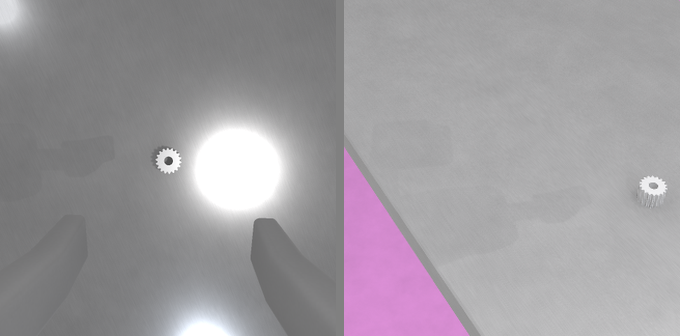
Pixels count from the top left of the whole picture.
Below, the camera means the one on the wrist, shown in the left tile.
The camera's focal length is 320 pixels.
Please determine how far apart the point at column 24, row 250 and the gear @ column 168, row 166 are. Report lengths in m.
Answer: Approx. 0.188 m.
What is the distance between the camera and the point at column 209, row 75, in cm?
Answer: Approx. 35.4 cm.
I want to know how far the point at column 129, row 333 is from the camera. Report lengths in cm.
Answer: Approx. 37.7 cm.
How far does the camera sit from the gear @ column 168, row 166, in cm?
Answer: Approx. 34.3 cm.
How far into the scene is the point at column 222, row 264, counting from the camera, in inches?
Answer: Approx. 14.7 in.
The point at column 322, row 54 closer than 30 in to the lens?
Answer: Yes.
